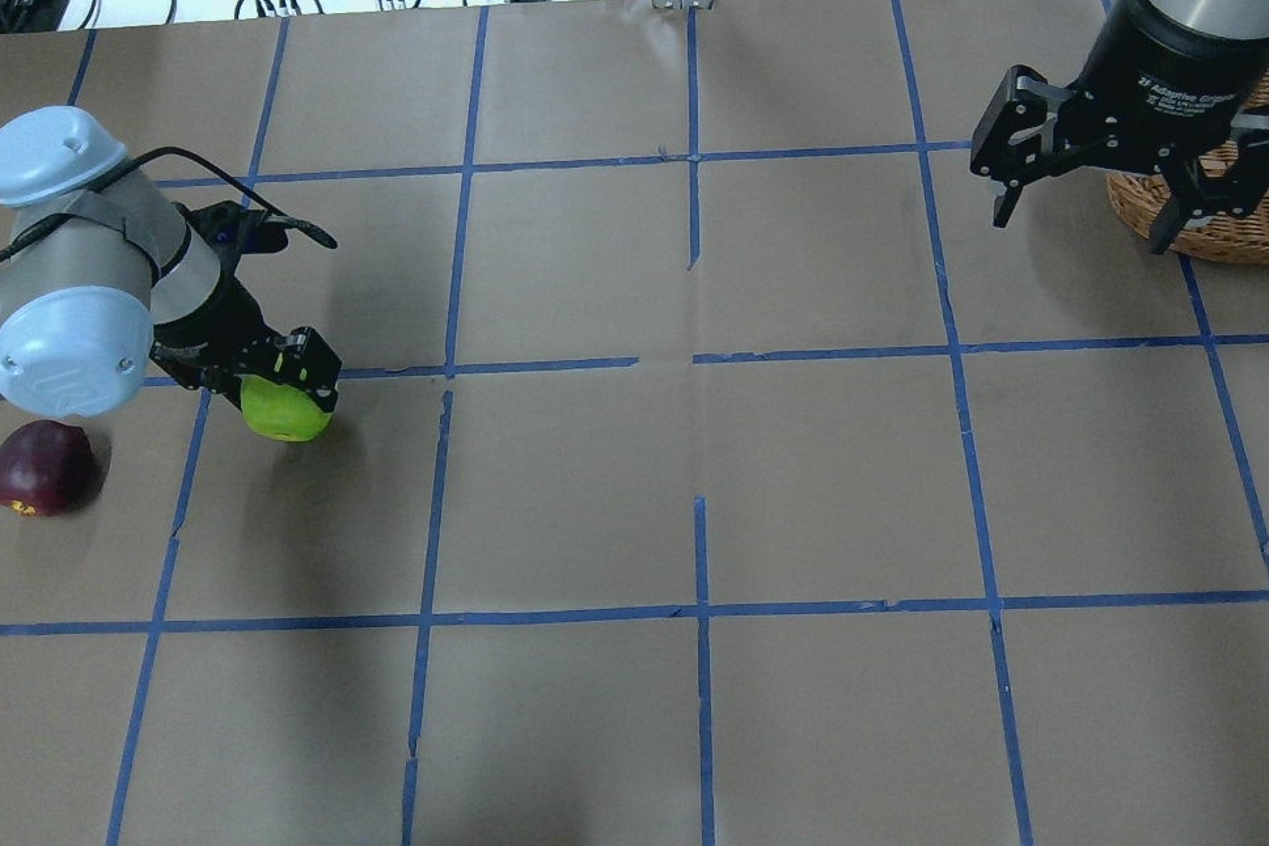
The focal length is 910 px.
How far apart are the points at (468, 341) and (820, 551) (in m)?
0.398
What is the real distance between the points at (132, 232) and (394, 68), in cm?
55.1
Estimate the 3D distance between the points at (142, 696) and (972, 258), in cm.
85.5
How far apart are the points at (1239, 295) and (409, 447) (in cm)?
80.7
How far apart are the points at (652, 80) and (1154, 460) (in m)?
0.647
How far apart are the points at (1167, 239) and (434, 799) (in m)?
0.669
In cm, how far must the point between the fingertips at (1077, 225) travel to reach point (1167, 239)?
5.0
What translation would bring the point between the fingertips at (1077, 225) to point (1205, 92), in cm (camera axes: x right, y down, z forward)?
-0.6, -3.6, -14.5
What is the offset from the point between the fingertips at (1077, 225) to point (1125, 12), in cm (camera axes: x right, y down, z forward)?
-3.9, -7.4, -14.0
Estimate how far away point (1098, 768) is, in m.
0.720
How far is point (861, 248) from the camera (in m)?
0.925
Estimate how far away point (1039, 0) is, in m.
1.044
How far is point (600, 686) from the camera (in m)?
0.765
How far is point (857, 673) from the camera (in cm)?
75.8
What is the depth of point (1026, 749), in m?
0.730
